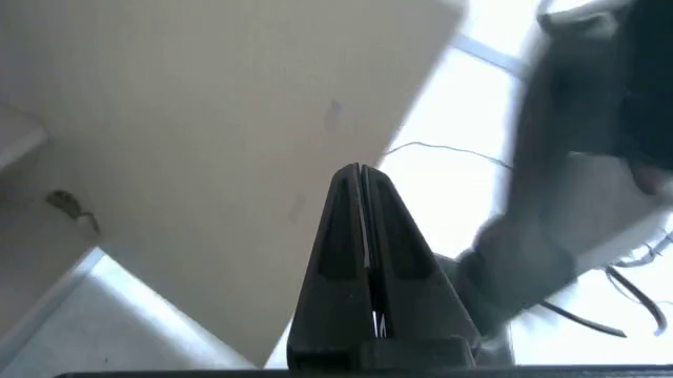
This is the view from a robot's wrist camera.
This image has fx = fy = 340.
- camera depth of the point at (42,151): 49.4 cm.
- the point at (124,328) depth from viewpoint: 68.3 cm.
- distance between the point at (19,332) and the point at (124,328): 16.2 cm.
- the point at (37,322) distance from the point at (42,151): 32.7 cm.
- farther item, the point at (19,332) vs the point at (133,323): The point at (133,323).
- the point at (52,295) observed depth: 61.1 cm.
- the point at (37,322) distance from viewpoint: 60.3 cm.
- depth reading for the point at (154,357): 66.8 cm.
